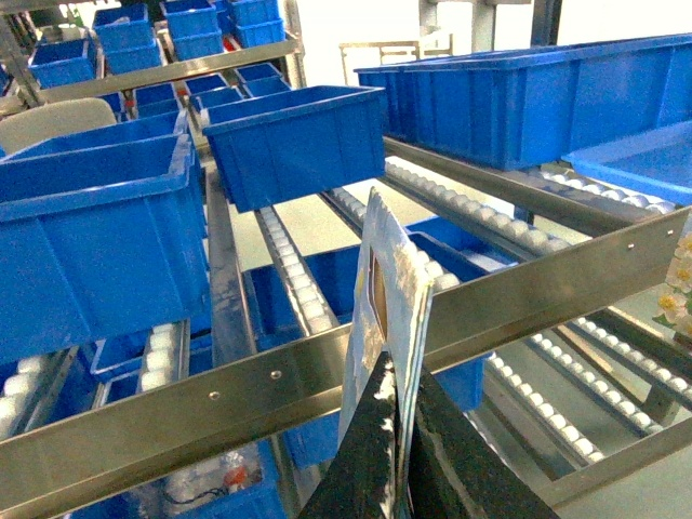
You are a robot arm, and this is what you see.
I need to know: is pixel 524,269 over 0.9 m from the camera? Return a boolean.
False
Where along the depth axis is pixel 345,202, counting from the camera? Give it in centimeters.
Estimated at 83.8 cm.
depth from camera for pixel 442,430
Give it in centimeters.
I'd estimate 7.3 cm.
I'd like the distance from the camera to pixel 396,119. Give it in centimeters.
I'd estimate 103.7 cm.
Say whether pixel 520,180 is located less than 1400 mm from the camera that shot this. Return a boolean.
True
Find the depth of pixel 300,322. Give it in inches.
Depth: 20.2 in.
